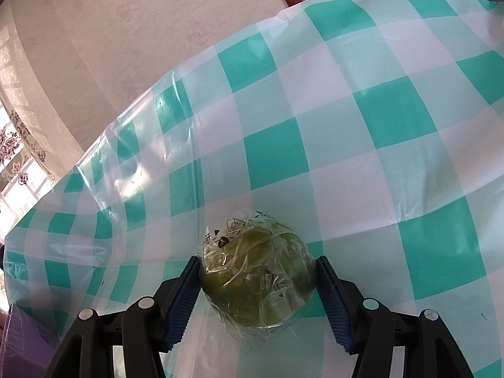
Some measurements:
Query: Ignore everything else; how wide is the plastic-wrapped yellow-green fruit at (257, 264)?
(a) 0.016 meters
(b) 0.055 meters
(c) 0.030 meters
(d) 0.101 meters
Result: b
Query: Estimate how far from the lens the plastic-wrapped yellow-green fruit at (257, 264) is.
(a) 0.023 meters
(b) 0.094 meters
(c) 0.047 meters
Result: b
